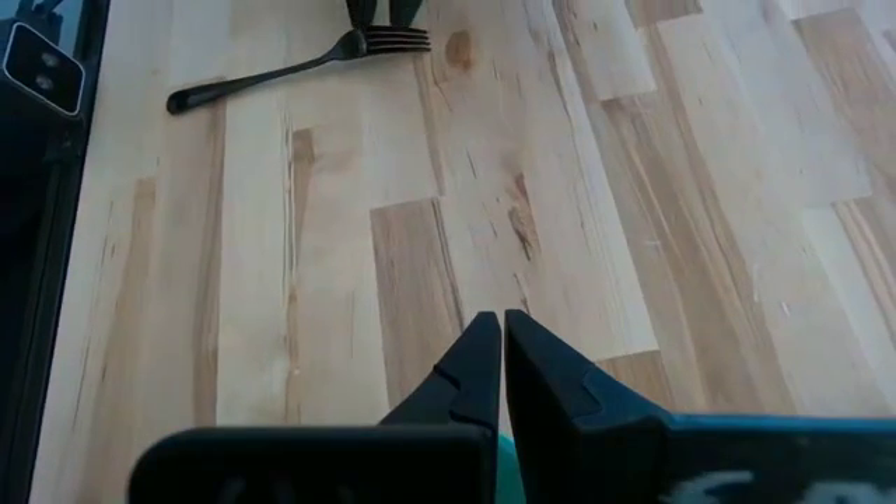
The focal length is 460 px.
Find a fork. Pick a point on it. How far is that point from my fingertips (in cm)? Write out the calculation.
Where the fingertips would meet: at (500, 330), depth ≈ 10.9 cm
Fork: at (371, 41), depth ≈ 28.8 cm
Ahead = object depth - fingertip depth = 28.8 - 10.9 = 17.9 cm
Right of the fingertips ≈ -6.4 cm
Down from the fingertips ≈ -15.3 cm
Total distance = sqrt(ahead^2 + right^2 + down^2) = sqrt(17.9^2 + (-6.4)^2 + (-15.3)^2) = 24.4 cm
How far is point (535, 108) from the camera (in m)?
0.271
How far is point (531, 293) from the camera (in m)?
0.233
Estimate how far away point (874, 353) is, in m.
0.206
